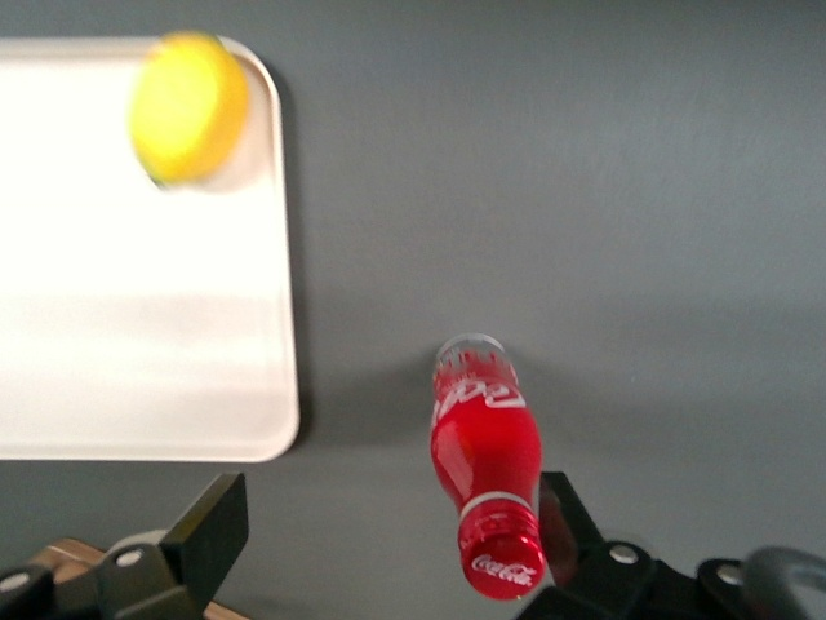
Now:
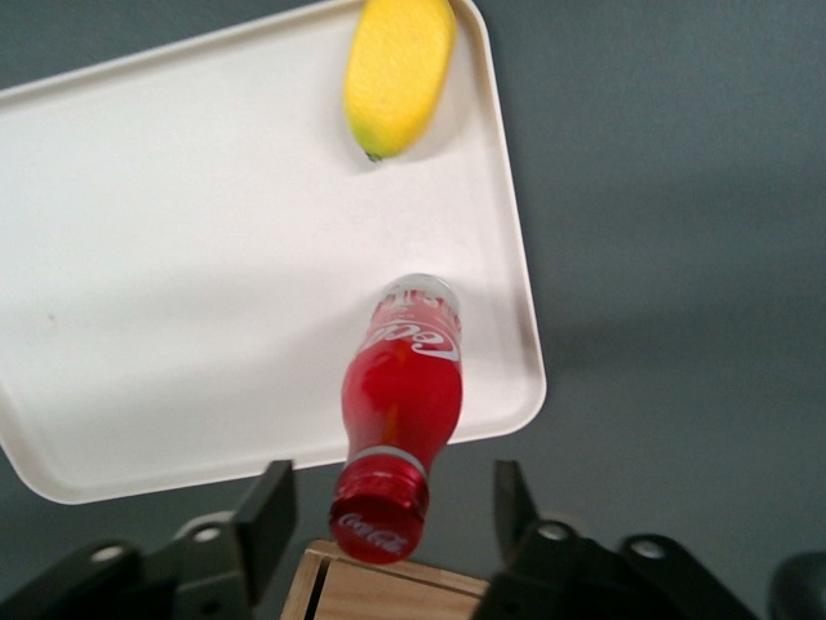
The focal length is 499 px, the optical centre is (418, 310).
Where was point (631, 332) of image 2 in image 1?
[386, 390]
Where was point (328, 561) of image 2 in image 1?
[66, 561]
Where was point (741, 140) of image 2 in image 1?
[493, 238]
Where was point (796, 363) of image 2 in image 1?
hidden
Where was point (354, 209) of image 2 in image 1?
[148, 226]
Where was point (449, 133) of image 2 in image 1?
[242, 178]
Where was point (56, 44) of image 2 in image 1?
out of view
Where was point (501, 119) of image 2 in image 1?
[288, 176]
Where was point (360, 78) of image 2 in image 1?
[144, 112]
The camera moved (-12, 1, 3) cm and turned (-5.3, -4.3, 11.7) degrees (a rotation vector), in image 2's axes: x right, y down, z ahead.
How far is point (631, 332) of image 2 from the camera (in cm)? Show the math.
Match in image 1: (386, 390)
Lens distortion: small
With the camera's turn undone = (386, 390) rotated by (5.3, 4.3, -11.7) degrees = (435, 344)
Parallax in x = 435 − 631 = -196 px
Pixels from centre = 435 − 418 = 17 px
Depth = (focal length × move right − pixels from centre × move ahead) / parallax = (499 × (-12) − 17 × 3) / (-196) = (-5988 − 51) / (-196) = -6039 / (-196) = 30.8 cm
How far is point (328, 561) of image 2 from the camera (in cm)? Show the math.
Match in image 1: (66, 561)
Lens distortion: small
With the camera's turn undone = (66, 561) rotated by (5.3, 4.3, -11.7) degrees = (181, 552)
Parallax in x = 181 − 328 = -147 px
Pixels from centre = 181 − 418 = -237 px
Depth = (focal length × move right − pixels from centre × move ahead) / parallax = (499 × (-12) − (-237) × 3) / (-147) = (-5988 − (-711)) / (-147) = -5277 / (-147) = 35.9 cm
